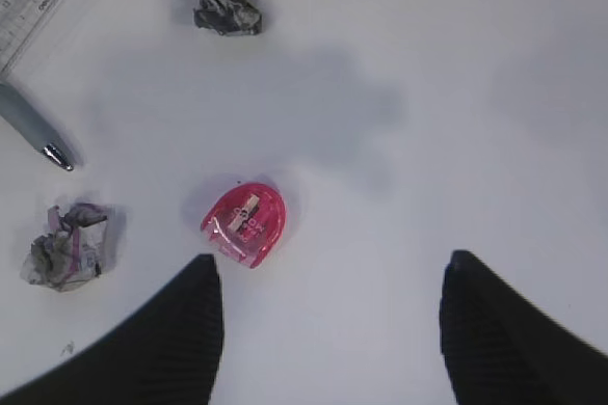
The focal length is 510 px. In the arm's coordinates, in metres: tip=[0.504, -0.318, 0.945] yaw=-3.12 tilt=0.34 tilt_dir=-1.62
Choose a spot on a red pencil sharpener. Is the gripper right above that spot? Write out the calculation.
Red pencil sharpener: pixel (243, 225)
Going straight down, the gripper lands at: (316, 182)
Error right in the picture ≈ -0.037 m
Error up in the picture ≈ -0.019 m
Picture right, in the arm's axes = (cos(yaw), sin(yaw)) = (cos(-3.12), sin(-3.12)) = (-1.000, -0.022)
Picture up, in the arm's axes = (-sin(yaw), cos(yaw)) = (0.022, -1.000)
Move = error right × picture right + error up × picture up = -0.037 × (-1.000, -0.022) + (-0.019) × (0.022, -1.000) = (0.037, 0.020) m
Target = tip + move = (0.504, -0.318) + (0.037, 0.020) = (0.541, -0.298) m
Length of the move = √(0.037² + 0.020²) = 0.042 m
Lined up (within 0.02 m)? 0.042 ≥ 0.02, so no
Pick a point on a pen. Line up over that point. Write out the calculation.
Pen: pixel (17, 111)
Going straight down, the gripper lands at: (316, 182)
Error right in the picture ≈ -0.151 m
Error up in the picture ≈ 0.038 m
Picture right, in the arm's axes = (cos(yaw), sin(yaw)) = (cos(-3.12), sin(-3.12)) = (-1.000, -0.022)
Picture up, in the arm's axes = (-sin(yaw), cos(yaw)) = (0.022, -1.000)
Move = error right × picture right + error up × picture up = -0.151 × (-1.000, -0.022) + 0.038 × (0.022, -1.000) = (0.152, -0.035) m
Target = tip + move = (0.504, -0.318) + (0.152, -0.035) = (0.656, -0.353) m
Length of the move = √(0.152² + (-0.035)²) = 0.156 m
Lined up to begin with (within 0.02 m)? 0.156 ≥ 0.02, so no
